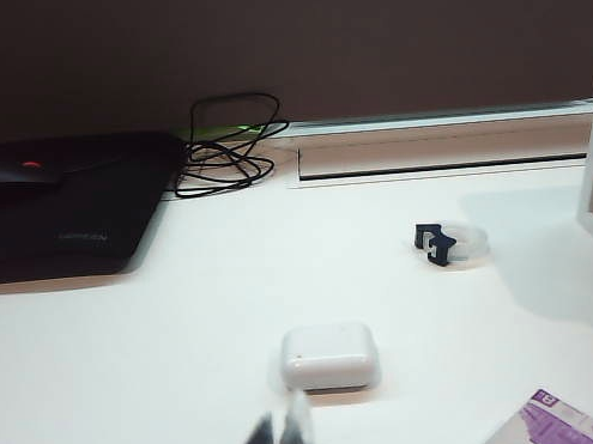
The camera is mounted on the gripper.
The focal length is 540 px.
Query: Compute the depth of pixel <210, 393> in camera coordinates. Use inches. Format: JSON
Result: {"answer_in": 13}
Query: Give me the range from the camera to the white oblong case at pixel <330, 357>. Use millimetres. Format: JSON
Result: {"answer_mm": 306}
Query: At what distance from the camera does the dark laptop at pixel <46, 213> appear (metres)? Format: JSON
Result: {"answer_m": 0.49}
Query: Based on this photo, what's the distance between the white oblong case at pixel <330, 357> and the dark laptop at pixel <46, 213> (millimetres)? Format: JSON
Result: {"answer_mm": 309}
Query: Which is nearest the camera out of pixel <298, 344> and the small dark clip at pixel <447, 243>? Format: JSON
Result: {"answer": "pixel <298, 344>"}
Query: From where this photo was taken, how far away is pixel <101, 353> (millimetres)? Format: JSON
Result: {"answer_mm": 360}
